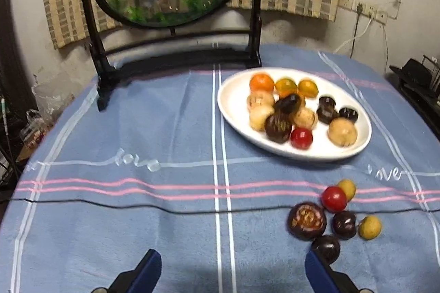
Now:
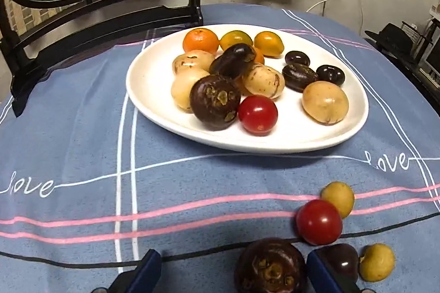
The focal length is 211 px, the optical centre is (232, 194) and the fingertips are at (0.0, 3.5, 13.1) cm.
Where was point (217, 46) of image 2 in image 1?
[273, 87]
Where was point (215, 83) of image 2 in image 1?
[279, 117]
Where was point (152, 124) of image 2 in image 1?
[236, 135]
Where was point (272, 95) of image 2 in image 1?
[310, 126]
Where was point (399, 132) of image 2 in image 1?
[395, 155]
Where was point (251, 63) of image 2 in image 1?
[298, 105]
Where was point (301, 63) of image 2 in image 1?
[329, 104]
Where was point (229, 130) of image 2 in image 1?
[284, 145]
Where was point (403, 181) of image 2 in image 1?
[394, 186]
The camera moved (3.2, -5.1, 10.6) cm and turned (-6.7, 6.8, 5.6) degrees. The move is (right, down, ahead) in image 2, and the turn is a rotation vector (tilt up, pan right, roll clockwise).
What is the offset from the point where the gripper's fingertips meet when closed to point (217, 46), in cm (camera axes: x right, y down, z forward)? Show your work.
Match in image 1: (273, 87)
Lens distortion: too large to triangulate
Depth ≈ 21.2 cm
Right of the camera ≈ -1.8 cm
Down from the camera ≈ -18.3 cm
Offset = (right, down, depth) - fingertips = (-1.8, -18.3, 21.2) - (0.0, 3.5, 13.1) = (-1.8, -21.8, 8.1) cm
Between the fingers? no
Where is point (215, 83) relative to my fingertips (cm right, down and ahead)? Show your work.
Match in image 1: (279, 117)
Lens distortion: too large to triangulate
Depth ≈ 14.0 cm
Right of the camera ≈ -1.3 cm
Down from the camera ≈ -8.2 cm
Offset = (right, down, depth) - fingertips = (-1.3, -8.2, 14.0) - (0.0, 3.5, 13.1) = (-1.3, -11.7, 0.9) cm
Between the fingers? no
